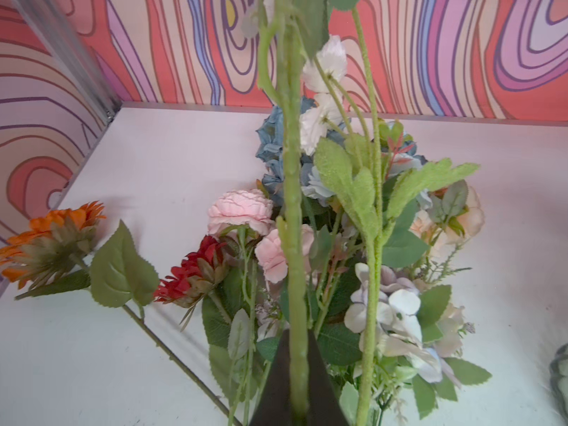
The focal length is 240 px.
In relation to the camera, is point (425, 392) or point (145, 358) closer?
point (425, 392)

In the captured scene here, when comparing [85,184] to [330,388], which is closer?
[330,388]

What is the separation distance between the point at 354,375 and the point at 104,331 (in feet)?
0.852

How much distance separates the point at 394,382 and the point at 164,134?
448 mm

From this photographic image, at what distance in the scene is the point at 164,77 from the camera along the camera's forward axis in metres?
0.447

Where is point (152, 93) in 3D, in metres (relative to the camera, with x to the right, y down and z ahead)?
(-0.254, -0.217, 0.476)

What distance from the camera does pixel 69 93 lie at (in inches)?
16.56

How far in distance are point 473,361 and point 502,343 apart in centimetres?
4.0

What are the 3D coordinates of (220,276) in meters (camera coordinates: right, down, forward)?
(-0.064, 0.061, 0.249)

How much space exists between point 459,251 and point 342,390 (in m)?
0.224

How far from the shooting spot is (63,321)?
275 mm

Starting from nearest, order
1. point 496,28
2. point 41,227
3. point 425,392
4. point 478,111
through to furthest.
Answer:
point 425,392
point 41,227
point 496,28
point 478,111

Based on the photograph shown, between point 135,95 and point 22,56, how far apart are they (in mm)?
150

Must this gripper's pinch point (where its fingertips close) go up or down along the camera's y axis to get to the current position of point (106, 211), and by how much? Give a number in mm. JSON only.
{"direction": "up", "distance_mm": 52}

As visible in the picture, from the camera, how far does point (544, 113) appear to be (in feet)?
1.393

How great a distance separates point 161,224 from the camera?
33.1 centimetres

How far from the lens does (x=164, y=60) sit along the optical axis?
0.421 meters

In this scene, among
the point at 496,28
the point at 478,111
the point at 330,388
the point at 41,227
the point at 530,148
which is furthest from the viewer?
the point at 478,111

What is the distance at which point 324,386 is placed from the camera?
0.065 m

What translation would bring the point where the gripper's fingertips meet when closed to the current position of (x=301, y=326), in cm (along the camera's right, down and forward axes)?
(0.1, -1.8, -2.3)

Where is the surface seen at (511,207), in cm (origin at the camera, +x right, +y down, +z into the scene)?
(32.6, -0.7, 32.3)

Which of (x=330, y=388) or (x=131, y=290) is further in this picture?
(x=131, y=290)

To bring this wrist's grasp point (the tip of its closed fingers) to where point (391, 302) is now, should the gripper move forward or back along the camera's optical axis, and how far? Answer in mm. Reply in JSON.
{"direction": "forward", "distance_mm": 72}

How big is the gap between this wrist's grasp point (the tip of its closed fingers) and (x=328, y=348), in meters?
0.113

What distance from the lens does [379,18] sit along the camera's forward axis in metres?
0.344

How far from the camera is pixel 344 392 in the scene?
186mm

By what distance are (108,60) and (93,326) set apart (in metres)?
0.409
